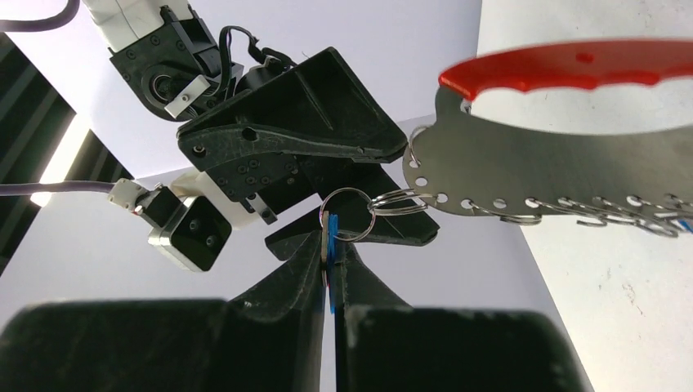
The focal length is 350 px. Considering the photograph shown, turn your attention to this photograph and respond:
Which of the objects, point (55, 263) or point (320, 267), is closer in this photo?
point (320, 267)

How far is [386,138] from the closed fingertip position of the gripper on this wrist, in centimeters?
5.3

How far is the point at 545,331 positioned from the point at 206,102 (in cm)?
27.1

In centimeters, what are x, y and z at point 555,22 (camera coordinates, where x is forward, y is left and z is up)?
(41.9, -25.3, 21.3)

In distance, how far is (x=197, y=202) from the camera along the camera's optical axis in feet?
0.768

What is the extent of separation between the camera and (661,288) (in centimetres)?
33.5

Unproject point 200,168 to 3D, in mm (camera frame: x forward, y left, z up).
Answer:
(204, 83, 18)

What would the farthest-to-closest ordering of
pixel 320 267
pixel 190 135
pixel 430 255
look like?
pixel 430 255 → pixel 190 135 → pixel 320 267

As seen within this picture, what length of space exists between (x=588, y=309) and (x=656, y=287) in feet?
0.502

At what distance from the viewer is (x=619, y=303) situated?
405 millimetres

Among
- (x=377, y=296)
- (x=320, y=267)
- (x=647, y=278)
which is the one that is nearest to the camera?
(x=377, y=296)

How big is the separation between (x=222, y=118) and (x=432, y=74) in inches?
28.86

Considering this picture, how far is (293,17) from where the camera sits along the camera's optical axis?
0.683 m

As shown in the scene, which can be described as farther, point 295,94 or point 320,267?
point 295,94

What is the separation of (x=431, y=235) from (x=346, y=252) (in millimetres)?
98

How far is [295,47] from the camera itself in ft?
2.412

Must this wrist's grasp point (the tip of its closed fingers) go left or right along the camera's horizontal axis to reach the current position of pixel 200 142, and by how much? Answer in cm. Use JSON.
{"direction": "left", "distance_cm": 7.3}

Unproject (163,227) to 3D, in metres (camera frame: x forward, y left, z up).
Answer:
(0.222, 0.115, -0.017)

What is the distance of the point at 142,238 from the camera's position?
0.882 m

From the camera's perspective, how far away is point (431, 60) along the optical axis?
794 millimetres

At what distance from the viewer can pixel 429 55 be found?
0.786 metres

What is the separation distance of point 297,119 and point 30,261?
1094 millimetres

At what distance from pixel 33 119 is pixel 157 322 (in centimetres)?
302.5

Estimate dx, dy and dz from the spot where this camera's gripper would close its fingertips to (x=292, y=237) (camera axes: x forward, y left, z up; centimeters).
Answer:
(9.5, 3.0, -0.8)

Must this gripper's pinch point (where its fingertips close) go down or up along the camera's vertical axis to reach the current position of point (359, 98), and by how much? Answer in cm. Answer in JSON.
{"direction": "up", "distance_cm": 7.0}

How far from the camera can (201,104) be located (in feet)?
0.855

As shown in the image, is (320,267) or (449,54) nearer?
(320,267)
